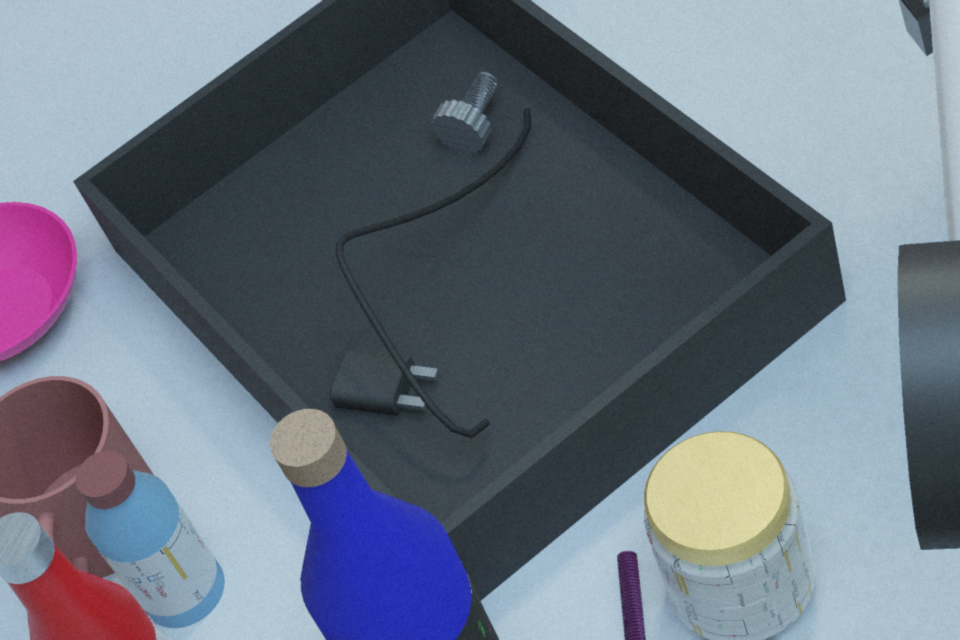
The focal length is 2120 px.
Query: Estimate the distance between the camera and the bolt @ (x=631, y=596). Use a full sentence.
Result: The bolt @ (x=631, y=596) lies at roughly 1.17 m from the camera.
Query: Checking: how far is the jar @ (x=729, y=537) from my camera right now? Use a full sentence.
Result: The distance between the lens and the jar @ (x=729, y=537) is 1.08 m.
Query: So how far away from us is the spot at (x=763, y=239) in this picture? Use a full sentence.
Result: In this image, the depth of the spot at (x=763, y=239) is roughly 1.29 m.
